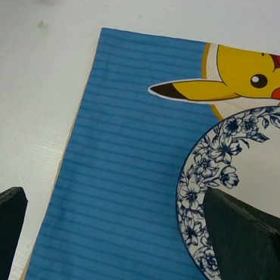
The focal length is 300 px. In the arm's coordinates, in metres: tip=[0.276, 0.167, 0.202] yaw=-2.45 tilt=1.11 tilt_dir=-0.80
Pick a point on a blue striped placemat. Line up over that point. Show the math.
Blue striped placemat: at (123, 160)
Spot straight below the gripper: (142, 212)
Error right in the image ≈ -0.021 m
Error up in the image ≈ 0.060 m
Image right, in the arm's axes = (cos(yaw), sin(yaw)) = (cos(-2.45), sin(-2.45)) = (-0.770, -0.638)
Image up, in the arm's axes = (-sin(yaw), cos(yaw)) = (0.638, -0.770)
Move = error right · image right + error up · image up = -0.021 · (-0.770, -0.638) + 0.060 · (0.638, -0.770) = (0.054, -0.033) m
Goal = tip + move = (0.276, 0.167) + (0.054, -0.033) = (0.330, 0.134) m
Length of the move = √(0.054² + (-0.033)²) = 0.063 m
Already lined up (within 0.02 m)? 0.063 ≥ 0.02, so no
